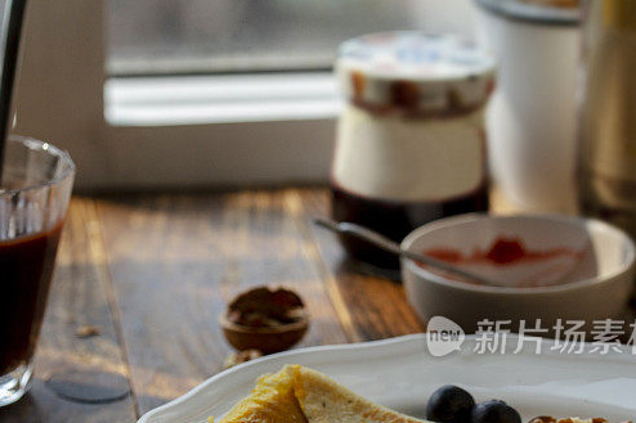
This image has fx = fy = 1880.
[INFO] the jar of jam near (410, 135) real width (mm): 64
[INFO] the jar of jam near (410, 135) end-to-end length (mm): 102
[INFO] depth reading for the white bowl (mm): 694
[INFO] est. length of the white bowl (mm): 90
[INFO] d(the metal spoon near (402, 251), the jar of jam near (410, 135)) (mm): 81
